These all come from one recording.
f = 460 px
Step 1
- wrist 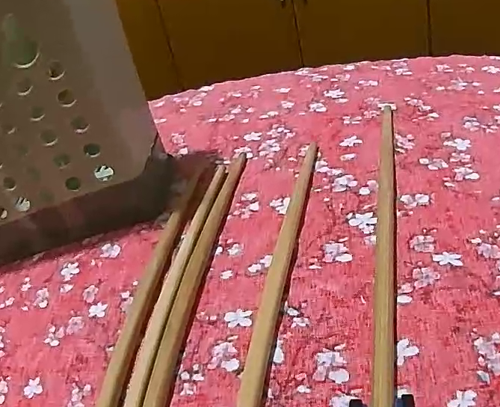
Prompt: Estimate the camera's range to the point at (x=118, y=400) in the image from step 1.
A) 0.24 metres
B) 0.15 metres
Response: B

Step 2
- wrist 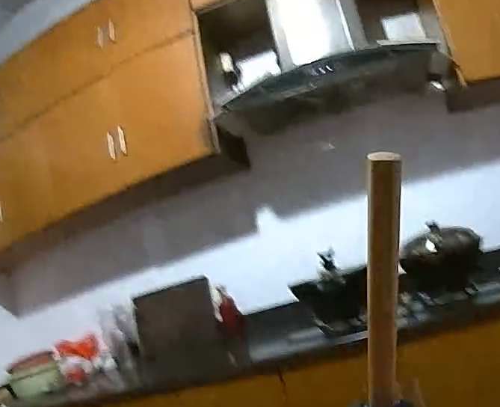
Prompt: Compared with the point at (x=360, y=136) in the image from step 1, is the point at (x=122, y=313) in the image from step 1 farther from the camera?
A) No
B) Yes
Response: A

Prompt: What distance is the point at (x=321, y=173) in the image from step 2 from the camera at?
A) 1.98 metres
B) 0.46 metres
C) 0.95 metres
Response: A

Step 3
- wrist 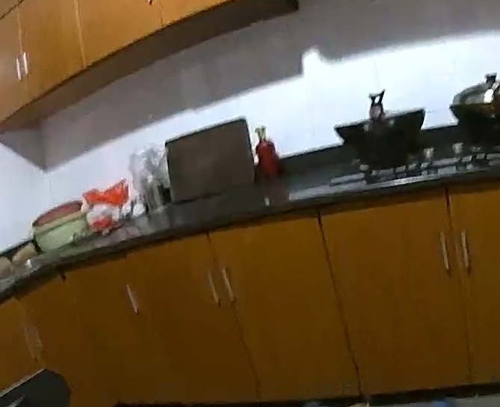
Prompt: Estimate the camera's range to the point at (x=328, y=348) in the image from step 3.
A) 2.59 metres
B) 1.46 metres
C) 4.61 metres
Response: B

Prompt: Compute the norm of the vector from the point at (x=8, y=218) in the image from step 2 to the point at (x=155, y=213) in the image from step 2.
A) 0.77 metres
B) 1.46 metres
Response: A

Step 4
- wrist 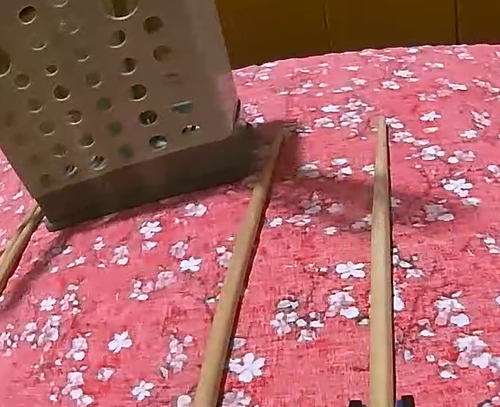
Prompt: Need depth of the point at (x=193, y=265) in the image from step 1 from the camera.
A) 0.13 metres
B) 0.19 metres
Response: B

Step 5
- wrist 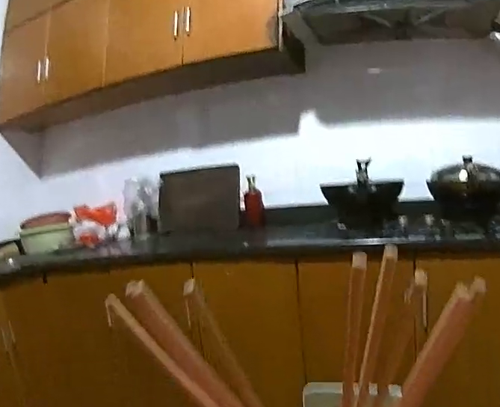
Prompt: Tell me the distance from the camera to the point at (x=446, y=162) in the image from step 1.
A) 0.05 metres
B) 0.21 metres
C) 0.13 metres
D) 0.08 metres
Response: B

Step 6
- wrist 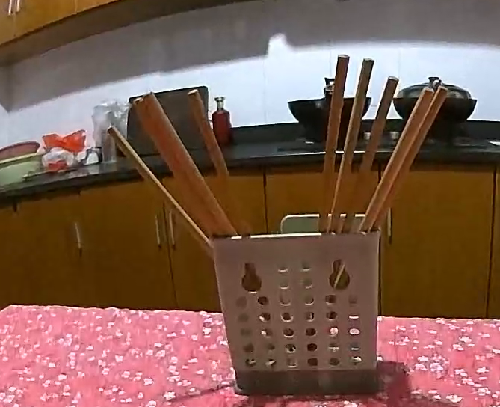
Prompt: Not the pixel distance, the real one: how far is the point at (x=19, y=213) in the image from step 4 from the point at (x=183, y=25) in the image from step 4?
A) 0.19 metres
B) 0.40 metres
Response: A

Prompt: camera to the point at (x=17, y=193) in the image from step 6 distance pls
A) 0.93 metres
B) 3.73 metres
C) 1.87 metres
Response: C

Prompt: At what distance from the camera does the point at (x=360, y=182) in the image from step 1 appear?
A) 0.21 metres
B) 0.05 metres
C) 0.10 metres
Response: A

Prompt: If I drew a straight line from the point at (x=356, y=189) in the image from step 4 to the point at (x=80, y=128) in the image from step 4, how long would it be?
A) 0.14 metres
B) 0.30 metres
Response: A

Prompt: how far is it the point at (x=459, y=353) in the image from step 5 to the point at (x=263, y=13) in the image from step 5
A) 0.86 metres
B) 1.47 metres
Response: B

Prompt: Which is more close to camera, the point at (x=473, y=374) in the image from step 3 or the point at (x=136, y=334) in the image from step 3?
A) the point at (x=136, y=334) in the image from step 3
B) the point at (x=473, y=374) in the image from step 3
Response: B

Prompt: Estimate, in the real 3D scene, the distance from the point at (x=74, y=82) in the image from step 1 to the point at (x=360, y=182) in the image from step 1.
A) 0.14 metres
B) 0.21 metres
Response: A

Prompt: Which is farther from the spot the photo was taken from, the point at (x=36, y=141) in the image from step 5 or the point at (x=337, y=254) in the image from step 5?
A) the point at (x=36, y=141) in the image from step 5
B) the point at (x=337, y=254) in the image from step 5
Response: A

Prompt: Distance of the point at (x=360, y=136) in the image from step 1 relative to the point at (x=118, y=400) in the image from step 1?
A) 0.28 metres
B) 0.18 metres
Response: B

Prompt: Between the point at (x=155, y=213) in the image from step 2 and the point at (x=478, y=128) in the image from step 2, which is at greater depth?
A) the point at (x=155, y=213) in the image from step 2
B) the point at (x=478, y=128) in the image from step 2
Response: A

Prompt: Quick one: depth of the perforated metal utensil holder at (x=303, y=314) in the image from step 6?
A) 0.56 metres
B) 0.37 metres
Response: B

